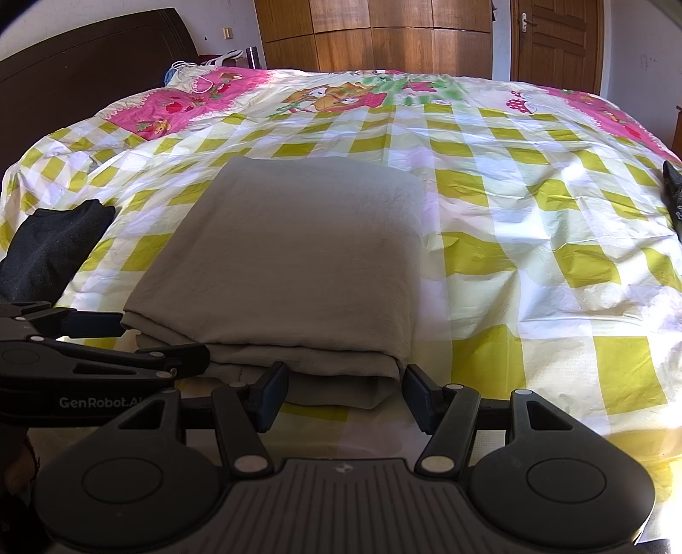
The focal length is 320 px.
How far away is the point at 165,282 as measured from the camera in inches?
7.49

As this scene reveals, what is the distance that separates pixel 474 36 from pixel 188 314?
7.683 feet

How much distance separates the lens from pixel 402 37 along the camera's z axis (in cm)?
158.6

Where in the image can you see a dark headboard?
[85,85]

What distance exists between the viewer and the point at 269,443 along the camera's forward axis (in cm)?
14.8

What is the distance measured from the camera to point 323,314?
0.549 feet

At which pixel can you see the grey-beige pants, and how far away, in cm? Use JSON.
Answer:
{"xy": [298, 255], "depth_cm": 20.6}

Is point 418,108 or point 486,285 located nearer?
point 486,285

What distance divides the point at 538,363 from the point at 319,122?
0.522 meters

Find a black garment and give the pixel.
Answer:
(46,247)

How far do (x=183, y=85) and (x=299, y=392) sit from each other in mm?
1358

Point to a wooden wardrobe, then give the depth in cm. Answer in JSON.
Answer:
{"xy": [375, 33], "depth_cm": 160.9}

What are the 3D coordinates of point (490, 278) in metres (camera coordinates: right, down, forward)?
(0.102, -0.011, 0.206)

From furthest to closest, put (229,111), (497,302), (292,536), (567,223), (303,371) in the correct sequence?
1. (229,111)
2. (567,223)
3. (497,302)
4. (303,371)
5. (292,536)

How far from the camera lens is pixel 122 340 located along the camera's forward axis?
0.664 ft

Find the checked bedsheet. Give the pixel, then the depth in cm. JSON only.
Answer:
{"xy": [532, 238], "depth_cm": 24.4}

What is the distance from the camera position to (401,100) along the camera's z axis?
22.68 inches

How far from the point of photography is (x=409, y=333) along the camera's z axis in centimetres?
15.9

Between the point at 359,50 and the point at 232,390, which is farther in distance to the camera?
the point at 359,50

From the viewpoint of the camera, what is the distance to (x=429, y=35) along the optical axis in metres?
1.527

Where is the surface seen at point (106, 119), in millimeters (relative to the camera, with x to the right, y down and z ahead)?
(-666, -488, 600)

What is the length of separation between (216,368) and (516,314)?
0.182m
